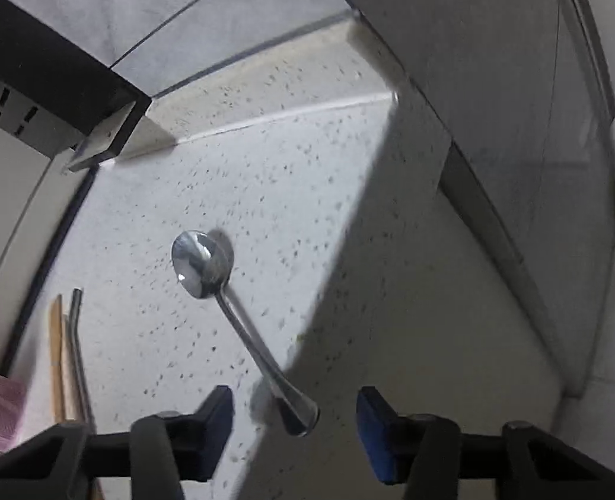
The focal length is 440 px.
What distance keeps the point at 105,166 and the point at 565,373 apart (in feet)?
2.315

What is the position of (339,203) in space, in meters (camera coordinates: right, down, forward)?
(0.013, -0.019, 0.177)

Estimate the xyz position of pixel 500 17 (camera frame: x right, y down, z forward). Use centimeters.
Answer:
(14.4, -17.8, 27.8)

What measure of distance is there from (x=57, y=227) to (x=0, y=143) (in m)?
0.123

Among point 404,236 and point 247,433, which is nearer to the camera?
point 247,433

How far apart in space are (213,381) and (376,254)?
0.084 metres

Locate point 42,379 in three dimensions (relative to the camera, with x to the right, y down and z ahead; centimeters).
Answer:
(-22.5, 10.5, 31.6)

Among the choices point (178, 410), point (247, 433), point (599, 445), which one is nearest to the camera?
point (247, 433)

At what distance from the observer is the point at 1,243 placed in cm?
41.0

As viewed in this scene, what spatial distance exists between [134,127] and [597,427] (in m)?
0.827

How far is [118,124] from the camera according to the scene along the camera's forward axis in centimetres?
30.2

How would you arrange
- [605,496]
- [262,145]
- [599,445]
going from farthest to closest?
1. [599,445]
2. [262,145]
3. [605,496]

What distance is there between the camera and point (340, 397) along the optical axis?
6.45 inches

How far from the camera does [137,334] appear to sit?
23.5 cm

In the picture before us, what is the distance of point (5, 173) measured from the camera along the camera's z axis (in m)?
0.404

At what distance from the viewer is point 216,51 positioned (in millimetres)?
227

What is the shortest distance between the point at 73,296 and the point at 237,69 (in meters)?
0.229

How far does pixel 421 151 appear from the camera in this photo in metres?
0.199

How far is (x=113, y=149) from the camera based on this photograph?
29.4cm

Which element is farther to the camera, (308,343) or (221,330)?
(221,330)

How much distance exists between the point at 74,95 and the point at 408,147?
0.762ft

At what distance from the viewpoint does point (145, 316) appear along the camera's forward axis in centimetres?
23.8

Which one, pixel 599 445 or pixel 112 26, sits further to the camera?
pixel 599 445
